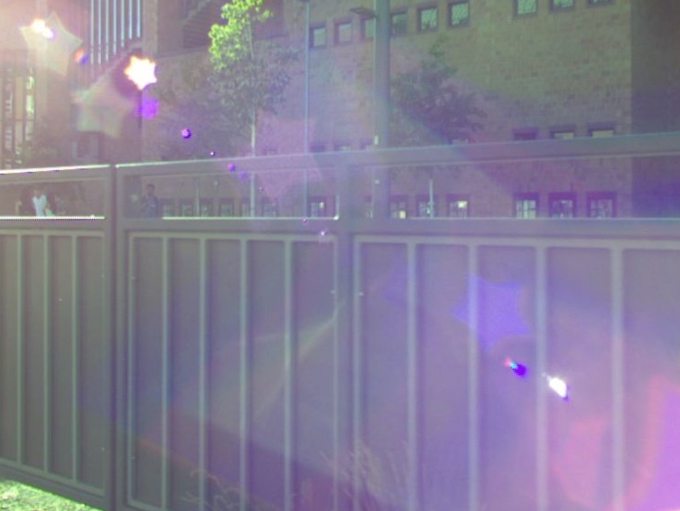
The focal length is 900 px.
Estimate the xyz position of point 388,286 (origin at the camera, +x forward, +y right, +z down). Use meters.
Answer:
(13.60, 0.70, 0.44)

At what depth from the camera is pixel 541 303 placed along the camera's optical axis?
12128 mm

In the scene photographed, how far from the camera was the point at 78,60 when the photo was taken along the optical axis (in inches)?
1741

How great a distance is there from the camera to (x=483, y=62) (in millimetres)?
29314

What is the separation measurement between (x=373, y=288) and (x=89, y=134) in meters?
37.2

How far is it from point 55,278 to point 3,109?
29.8 m

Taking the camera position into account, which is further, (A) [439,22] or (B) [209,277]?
(A) [439,22]

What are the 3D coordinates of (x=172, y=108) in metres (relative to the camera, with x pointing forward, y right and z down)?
(33.05, -6.28, -5.35)

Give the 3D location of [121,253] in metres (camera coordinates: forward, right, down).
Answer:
(21.48, -5.31, -0.04)

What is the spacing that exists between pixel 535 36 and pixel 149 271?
1633cm

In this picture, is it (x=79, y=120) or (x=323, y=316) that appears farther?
(x=79, y=120)

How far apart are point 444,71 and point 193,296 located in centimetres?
1369

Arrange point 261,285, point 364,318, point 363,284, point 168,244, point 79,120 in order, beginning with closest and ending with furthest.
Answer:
point 364,318 < point 363,284 < point 261,285 < point 168,244 < point 79,120

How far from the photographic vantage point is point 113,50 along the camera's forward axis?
152 ft

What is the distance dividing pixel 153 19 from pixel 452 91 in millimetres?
17742

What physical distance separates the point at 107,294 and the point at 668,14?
21.5 meters

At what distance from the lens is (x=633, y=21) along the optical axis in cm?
2655

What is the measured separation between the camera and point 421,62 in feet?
101

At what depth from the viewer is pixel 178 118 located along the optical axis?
33.0 metres

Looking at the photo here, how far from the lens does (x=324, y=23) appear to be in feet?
109

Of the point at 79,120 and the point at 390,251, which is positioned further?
the point at 79,120

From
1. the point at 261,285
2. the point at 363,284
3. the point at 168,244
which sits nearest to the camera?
the point at 363,284

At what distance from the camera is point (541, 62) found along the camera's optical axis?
28.1 meters
